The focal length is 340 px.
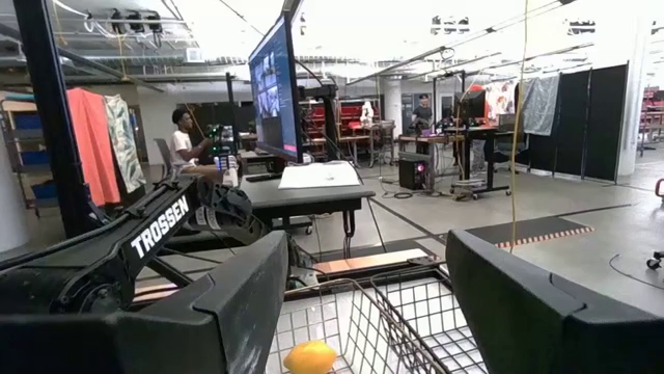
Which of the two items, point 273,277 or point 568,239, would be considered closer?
point 273,277

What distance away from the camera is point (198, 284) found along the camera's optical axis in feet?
0.226

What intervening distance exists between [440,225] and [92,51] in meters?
5.868

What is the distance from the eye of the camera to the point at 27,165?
12.557 feet

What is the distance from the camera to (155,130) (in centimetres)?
557.4

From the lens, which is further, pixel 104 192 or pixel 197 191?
pixel 104 192

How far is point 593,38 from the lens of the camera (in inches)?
206.77

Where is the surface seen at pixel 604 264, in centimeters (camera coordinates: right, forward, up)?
(217.4, 270.8, -61.2)

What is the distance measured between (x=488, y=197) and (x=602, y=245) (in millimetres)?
1842

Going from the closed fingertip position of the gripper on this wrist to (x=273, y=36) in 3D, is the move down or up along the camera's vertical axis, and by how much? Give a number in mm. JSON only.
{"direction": "up", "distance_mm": 520}

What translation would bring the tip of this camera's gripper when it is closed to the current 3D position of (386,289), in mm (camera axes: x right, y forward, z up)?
(92, 598, -192)

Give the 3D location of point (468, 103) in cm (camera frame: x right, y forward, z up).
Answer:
(196.6, 503.5, 128.9)

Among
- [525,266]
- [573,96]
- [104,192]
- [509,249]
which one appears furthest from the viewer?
[573,96]

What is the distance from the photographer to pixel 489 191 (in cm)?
512.9

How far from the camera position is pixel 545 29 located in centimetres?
545.4

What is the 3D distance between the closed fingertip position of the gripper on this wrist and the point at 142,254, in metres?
0.271

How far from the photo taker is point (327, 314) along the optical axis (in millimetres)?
687

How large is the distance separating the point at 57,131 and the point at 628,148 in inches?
257.81

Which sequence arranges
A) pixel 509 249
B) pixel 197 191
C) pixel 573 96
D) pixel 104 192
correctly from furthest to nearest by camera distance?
pixel 573 96 > pixel 104 192 > pixel 509 249 > pixel 197 191

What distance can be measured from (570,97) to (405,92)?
2668 millimetres

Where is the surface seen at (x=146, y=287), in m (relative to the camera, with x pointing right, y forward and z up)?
(-0.465, 0.813, -0.239)

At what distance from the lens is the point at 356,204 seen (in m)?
1.176

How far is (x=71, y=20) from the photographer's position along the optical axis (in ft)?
16.277

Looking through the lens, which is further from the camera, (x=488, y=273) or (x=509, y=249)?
(x=509, y=249)

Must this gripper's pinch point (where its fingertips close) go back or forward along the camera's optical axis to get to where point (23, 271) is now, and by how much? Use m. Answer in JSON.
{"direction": "forward", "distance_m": 0.126}

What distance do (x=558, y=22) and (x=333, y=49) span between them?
3.662 meters

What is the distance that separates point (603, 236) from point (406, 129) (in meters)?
3.605
